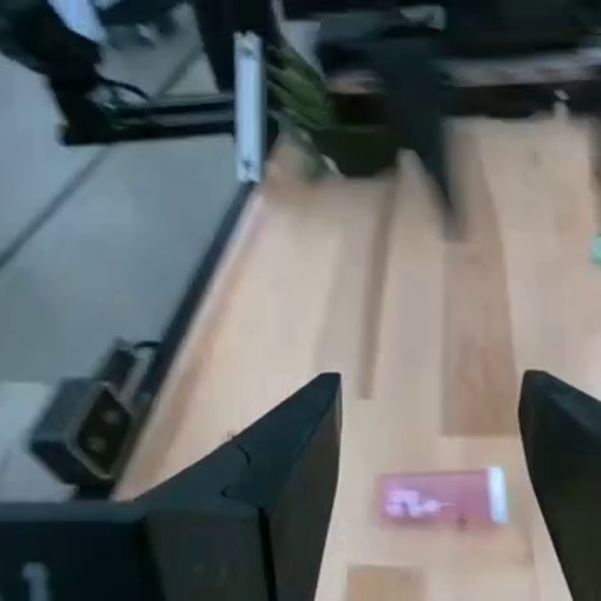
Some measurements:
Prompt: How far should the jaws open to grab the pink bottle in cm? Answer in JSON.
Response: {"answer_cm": 2.7}

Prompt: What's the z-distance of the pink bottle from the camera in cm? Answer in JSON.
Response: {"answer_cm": 28.0}

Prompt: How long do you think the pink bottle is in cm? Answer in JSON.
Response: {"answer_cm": 6.5}

